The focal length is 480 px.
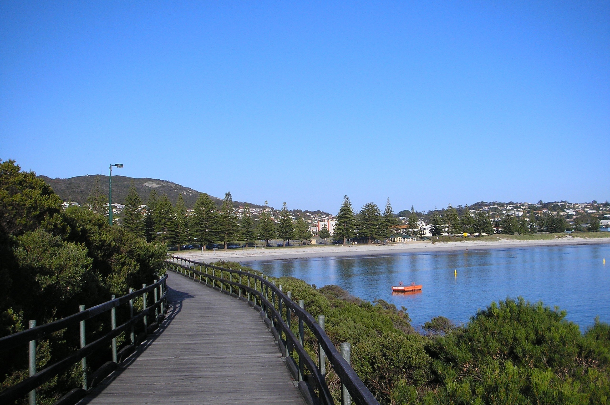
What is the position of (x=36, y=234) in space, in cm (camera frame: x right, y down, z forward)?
(-417, 49, 740)

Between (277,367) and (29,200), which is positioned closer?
(277,367)

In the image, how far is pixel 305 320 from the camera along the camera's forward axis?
206 inches

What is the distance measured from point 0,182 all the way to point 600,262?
65198 millimetres

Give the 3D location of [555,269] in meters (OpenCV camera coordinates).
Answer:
(26.16, 7.03, 49.81)

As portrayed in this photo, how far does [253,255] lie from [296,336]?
73.0 m

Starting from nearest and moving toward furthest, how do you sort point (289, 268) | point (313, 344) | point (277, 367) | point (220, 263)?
point (277, 367), point (313, 344), point (220, 263), point (289, 268)

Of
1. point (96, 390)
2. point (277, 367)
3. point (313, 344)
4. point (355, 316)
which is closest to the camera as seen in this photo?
point (96, 390)

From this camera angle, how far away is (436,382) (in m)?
8.59

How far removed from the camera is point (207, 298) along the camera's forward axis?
16469mm

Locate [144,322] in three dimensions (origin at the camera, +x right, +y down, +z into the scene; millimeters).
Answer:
(-2992, 2249, 8906)

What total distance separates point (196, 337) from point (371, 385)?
364 cm

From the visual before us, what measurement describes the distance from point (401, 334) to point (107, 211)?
6950cm

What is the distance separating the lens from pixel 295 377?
5.87 m

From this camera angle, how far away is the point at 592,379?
577 centimetres

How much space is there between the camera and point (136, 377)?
6.08 metres

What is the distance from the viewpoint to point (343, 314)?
1706cm

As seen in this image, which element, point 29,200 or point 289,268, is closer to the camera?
point 29,200

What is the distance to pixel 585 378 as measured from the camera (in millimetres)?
5973

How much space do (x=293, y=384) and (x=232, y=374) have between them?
100cm

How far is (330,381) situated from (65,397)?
4.36m

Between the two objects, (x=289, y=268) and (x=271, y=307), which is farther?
(x=289, y=268)

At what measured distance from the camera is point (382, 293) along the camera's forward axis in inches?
1407
